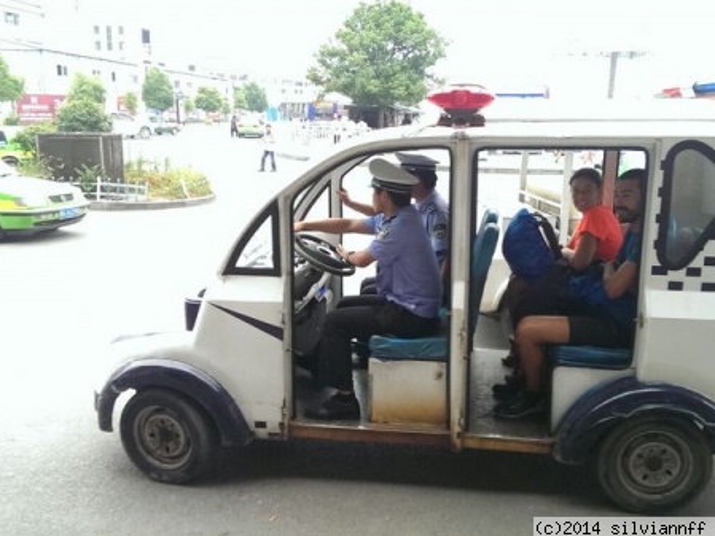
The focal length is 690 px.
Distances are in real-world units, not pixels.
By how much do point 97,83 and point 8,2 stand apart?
2663 centimetres

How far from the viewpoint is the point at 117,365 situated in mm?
3913

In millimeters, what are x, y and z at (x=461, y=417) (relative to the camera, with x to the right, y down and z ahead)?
(541, 781, 3597)

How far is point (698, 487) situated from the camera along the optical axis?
134 inches

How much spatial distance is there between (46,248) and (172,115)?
73.0m

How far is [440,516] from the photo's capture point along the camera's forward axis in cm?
355

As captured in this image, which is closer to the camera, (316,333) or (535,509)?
(535,509)

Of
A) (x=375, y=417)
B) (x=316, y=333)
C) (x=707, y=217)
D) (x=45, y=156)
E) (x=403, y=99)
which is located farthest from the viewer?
(x=403, y=99)

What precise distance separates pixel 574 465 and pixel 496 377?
822mm

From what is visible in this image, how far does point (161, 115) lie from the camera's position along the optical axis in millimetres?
70872

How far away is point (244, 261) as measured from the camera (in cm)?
379

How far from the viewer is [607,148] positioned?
3320 mm

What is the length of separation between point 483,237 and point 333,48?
30902 millimetres

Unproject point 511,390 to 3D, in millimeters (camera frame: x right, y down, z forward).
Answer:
(915, 726, 4062)

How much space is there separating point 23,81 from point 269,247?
40.1 metres

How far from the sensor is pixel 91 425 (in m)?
4.74

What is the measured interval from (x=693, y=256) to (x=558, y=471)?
4.99ft

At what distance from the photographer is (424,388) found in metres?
3.68

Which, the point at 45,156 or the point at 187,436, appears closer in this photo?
the point at 187,436

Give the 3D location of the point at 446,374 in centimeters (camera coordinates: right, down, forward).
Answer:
(47, 56, 363)

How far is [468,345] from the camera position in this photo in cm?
363

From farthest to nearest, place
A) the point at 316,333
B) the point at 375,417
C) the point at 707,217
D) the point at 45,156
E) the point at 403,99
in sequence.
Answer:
1. the point at 403,99
2. the point at 45,156
3. the point at 316,333
4. the point at 375,417
5. the point at 707,217

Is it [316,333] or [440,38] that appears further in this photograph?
[440,38]
